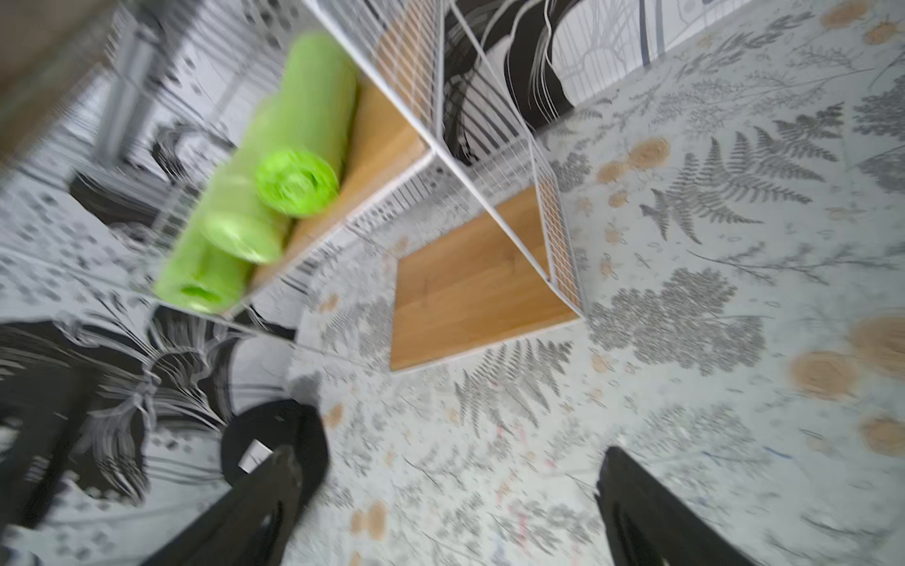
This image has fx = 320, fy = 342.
Along its own axes, the gripper should go toward the green floor roll at <306, 132> by 90 millimetres to the left and 78 millimetres up.
The axial distance from the jaws to the green floor roll at <306, 132> is 152 millimetres.
